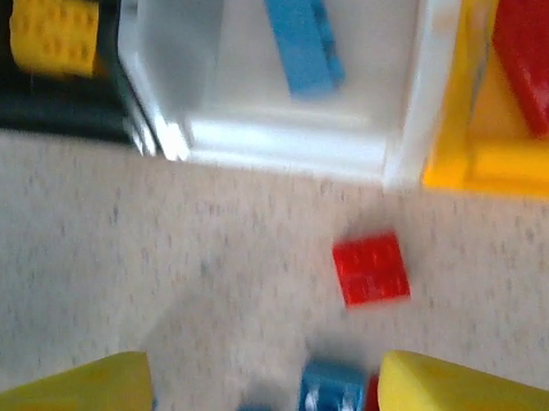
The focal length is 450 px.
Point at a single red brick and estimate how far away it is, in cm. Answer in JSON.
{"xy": [371, 269], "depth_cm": 21.2}
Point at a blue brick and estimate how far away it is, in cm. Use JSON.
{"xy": [298, 21], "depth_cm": 19.8}
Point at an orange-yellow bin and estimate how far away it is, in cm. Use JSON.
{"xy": [461, 156], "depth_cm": 17.1}
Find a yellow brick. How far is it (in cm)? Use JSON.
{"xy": [54, 17], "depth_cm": 22.1}
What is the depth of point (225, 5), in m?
0.236
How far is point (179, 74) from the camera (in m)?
0.203
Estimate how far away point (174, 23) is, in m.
0.190
